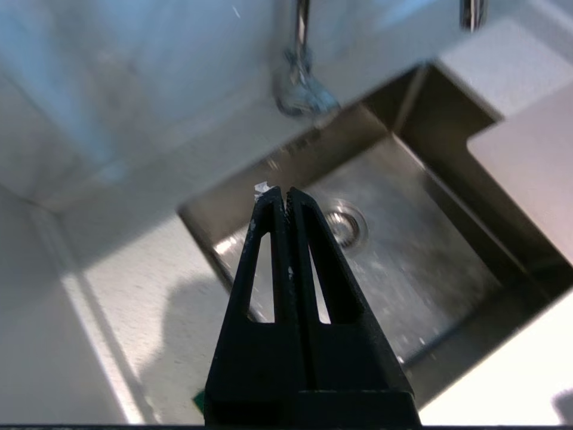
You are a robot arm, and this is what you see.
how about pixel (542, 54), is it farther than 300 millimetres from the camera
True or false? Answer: true
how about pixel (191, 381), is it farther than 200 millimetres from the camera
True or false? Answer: true
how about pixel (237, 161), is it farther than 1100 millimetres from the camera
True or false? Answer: false
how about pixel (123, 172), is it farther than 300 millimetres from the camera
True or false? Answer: true
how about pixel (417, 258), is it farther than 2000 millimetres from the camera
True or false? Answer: false
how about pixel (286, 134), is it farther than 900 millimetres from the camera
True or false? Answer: false
